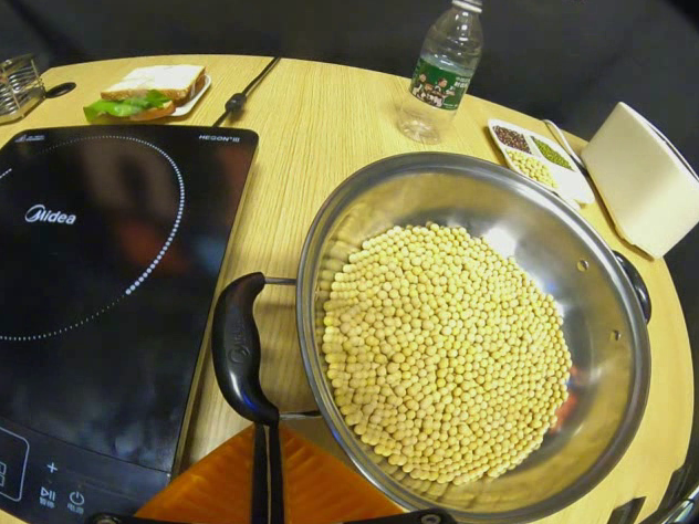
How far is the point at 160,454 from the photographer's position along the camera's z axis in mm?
120

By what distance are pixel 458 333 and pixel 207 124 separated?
1.090ft

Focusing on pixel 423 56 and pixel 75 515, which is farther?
pixel 423 56

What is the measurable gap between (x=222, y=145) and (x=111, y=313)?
0.17 m

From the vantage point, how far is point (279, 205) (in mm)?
288

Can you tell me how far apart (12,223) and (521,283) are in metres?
0.40

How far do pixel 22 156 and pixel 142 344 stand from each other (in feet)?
0.77

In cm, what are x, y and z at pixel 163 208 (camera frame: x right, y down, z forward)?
(-11.5, -4.0, 19.7)

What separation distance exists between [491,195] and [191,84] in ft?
1.10

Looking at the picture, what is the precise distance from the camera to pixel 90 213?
179 mm

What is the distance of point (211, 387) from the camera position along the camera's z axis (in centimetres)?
18.8

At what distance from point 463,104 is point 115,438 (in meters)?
0.64

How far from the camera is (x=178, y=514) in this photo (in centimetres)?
6.3

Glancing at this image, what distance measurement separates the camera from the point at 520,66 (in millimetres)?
520

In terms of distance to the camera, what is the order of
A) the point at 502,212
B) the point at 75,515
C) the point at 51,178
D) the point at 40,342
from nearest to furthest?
the point at 75,515 < the point at 40,342 < the point at 51,178 < the point at 502,212

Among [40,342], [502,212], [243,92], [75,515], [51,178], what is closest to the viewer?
[75,515]

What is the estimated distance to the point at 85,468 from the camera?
102 mm

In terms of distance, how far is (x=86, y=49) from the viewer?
43.6 centimetres

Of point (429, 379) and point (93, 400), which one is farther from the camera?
point (429, 379)

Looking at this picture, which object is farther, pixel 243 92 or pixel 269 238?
pixel 243 92

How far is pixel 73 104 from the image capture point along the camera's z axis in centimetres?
32.6

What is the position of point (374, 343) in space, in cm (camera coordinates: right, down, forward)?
(1.7, 5.7, 21.7)

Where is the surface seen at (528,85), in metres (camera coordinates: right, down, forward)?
(0.381, -0.388, 0.554)
